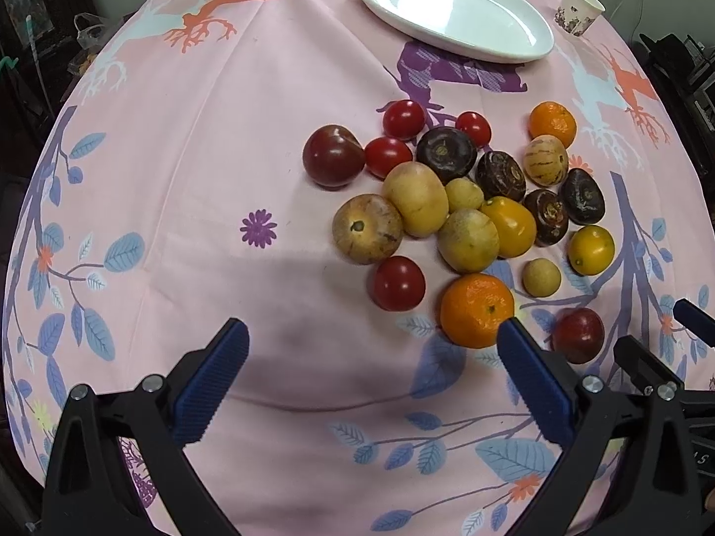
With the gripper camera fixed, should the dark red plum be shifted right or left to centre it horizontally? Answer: left
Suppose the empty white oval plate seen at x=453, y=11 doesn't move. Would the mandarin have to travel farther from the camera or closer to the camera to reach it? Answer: farther
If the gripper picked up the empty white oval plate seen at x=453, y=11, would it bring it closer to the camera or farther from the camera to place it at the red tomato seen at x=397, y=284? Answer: closer
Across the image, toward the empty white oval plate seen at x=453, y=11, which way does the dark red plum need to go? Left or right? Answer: left
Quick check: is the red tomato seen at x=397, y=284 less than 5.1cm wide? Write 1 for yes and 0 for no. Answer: 1
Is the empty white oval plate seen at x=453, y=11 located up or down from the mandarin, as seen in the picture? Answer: up
